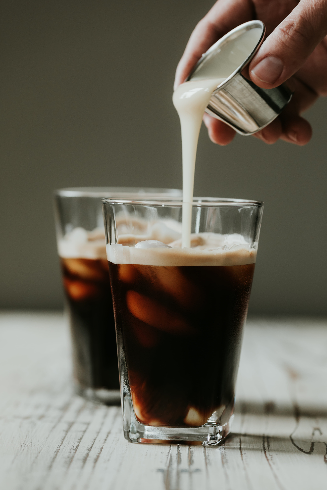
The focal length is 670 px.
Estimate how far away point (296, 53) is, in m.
0.34
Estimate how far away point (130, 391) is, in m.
0.33
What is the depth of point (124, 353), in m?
0.33
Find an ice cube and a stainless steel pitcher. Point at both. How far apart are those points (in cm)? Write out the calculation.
Ice cube: pixel (151, 244), depth ≈ 32.0 cm
Stainless steel pitcher: pixel (239, 85), depth ≈ 34.2 cm
Gap in the image plane ≈ 9.3 cm
Depth gap = 34.2 - 32.0 = 2.2 cm
Total distance = sqrt(gap in the image plane^2 + depth gap^2) = sqrt(9.3^2 + 2.2^2) = 9.6 cm
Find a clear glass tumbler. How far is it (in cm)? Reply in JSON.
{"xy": [180, 313], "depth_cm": 31.9}
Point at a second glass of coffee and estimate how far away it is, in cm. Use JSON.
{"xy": [91, 285], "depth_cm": 39.1}
